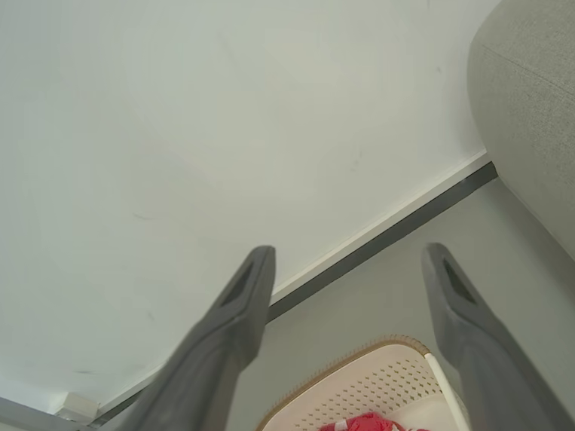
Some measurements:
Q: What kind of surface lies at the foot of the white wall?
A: A plain grey floor
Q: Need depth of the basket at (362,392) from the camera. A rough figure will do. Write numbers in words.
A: five hundred three millimetres
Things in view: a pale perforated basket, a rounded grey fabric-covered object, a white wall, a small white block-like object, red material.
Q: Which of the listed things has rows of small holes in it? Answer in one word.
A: Basket
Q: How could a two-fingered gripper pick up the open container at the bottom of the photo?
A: Pinch its rim and lift gently
